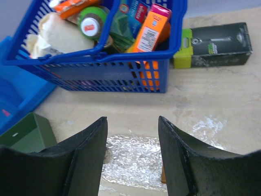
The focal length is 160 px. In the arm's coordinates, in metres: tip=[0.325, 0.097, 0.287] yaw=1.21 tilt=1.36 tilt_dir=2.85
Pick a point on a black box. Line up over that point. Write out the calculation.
Black box: pixel (216, 45)
Spot straight below the gripper: (163, 157)
Error right in the image ≈ 0.159 m
Error up in the image ≈ 0.256 m
Image right, in the arm's axes = (cos(yaw), sin(yaw)) = (cos(1.21), sin(1.21)) = (0.353, 0.936)
Image up, in the arm's axes = (-sin(yaw), cos(yaw)) = (-0.936, 0.353)
Move = error right * image right + error up * image up = 0.159 * (0.353, 0.936) + 0.256 * (-0.936, 0.353) = (-0.183, 0.239) m
New position = tip + move = (0.325, 0.097) + (-0.183, 0.239) = (0.142, 0.336) m
Length of the move = sqrt((-0.183)^2 + 0.239^2) = 0.301 m
Lined up already (within 0.02 m)? 0.301 >= 0.02, so no
